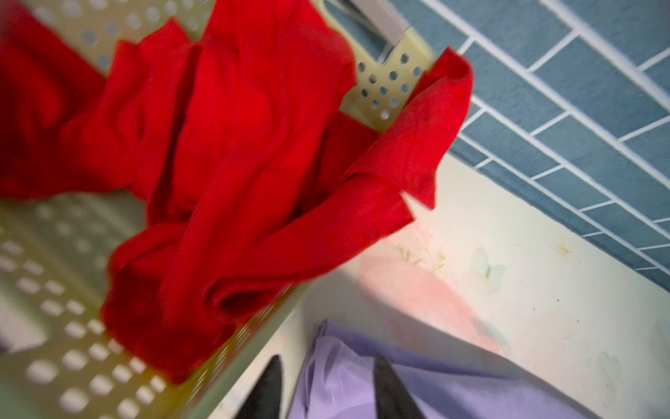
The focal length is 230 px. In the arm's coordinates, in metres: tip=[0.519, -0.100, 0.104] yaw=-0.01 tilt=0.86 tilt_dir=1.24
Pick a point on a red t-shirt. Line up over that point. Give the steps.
Red t-shirt: pixel (236, 163)
Spot straight below the gripper: (283, 338)
Gap right in the image ~ -0.044 m
Gap up in the image ~ 0.090 m
Image right, in the arm's axes = (cos(yaw), sin(yaw)) = (cos(-0.01), sin(-0.01)) = (1.000, -0.010)
Image up, in the arm's axes = (-sin(yaw), cos(yaw)) = (0.010, 1.000)
Move = gap right * image right + gap up * image up = -0.044 * (1.000, -0.010) + 0.090 * (0.010, 1.000) = (-0.043, 0.090) m
New position = tip + move = (0.519, -0.100) + (-0.043, 0.090) = (0.476, -0.010) m
Distance to move = sqrt((-0.043)**2 + 0.090**2) = 0.100 m
Lined up before the move (within 0.02 m)? 0.100 >= 0.02, so no
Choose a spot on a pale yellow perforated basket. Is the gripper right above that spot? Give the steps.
Pale yellow perforated basket: pixel (384, 83)
Spot straight below the gripper: (283, 338)
Gap right in the image ~ 0.072 m
Gap up in the image ~ 0.205 m
Image right, in the arm's axes = (cos(yaw), sin(yaw)) = (cos(-0.01), sin(-0.01)) = (1.000, -0.010)
Image up, in the arm's axes = (-sin(yaw), cos(yaw)) = (0.010, 1.000)
Move = gap right * image right + gap up * image up = 0.072 * (1.000, -0.010) + 0.205 * (0.010, 1.000) = (0.074, 0.204) m
New position = tip + move = (0.519, -0.100) + (0.074, 0.204) = (0.593, 0.104) m
Distance to move = sqrt(0.074**2 + 0.204**2) = 0.217 m
Lined up (within 0.02 m)? 0.217 >= 0.02, so no
